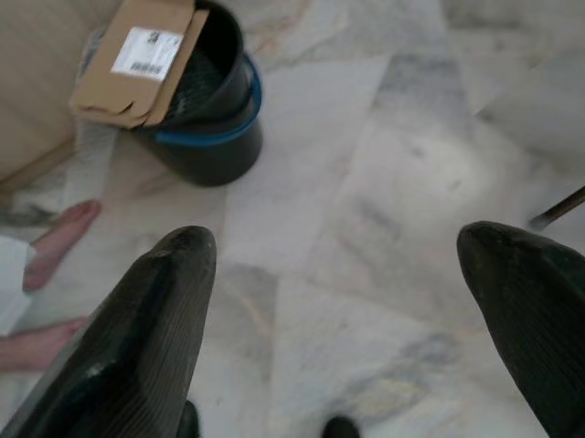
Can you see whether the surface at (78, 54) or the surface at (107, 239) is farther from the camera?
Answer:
The surface at (107, 239)
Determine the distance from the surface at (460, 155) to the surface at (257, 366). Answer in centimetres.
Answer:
About 62.7 centimetres
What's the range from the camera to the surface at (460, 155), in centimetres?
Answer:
About 82.4 centimetres
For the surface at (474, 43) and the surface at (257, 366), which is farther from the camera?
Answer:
The surface at (474, 43)
